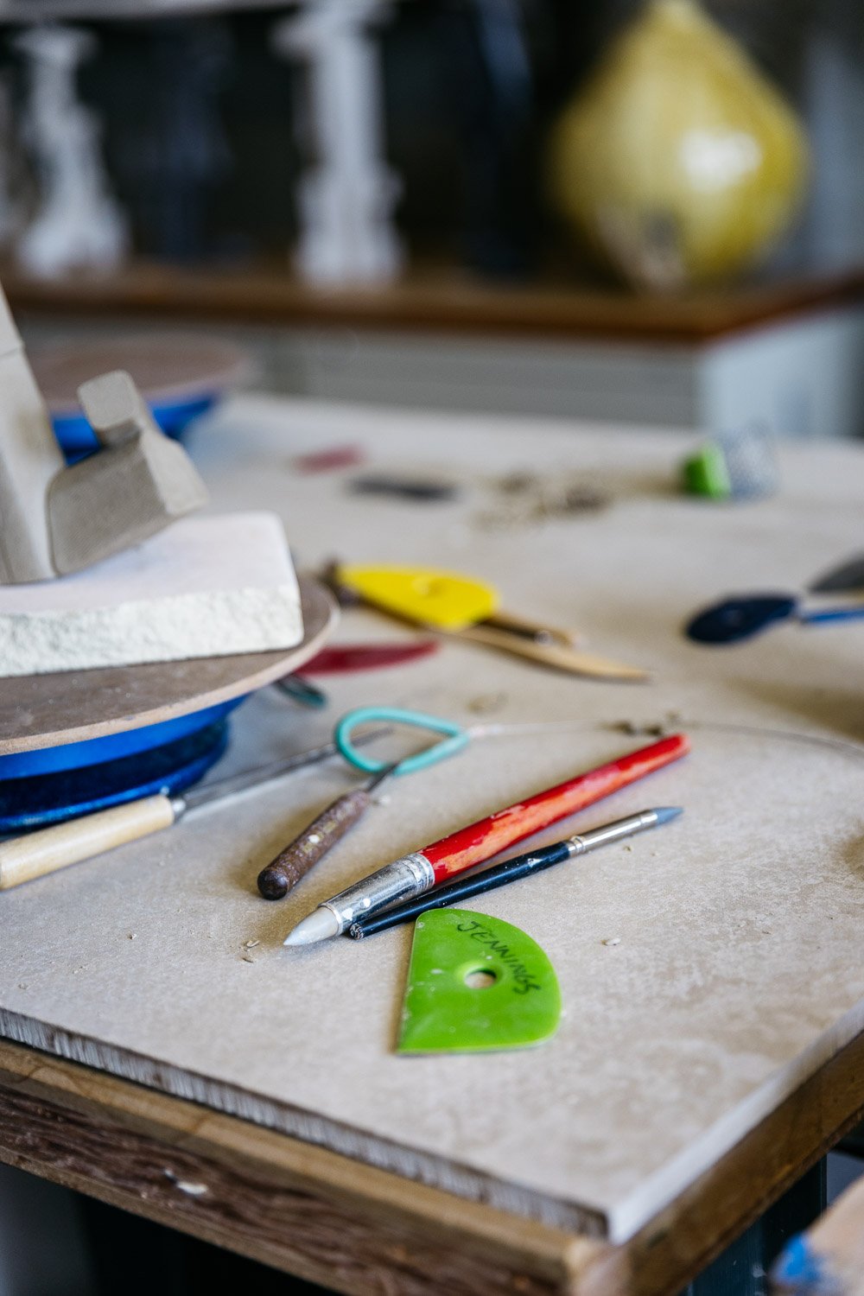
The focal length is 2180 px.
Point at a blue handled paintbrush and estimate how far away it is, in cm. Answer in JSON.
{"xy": [514, 868], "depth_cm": 94.5}
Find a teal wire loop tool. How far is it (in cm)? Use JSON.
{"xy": [359, 797], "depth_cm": 101.4}
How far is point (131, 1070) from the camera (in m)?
0.855
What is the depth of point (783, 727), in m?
1.081
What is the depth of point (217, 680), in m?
0.988
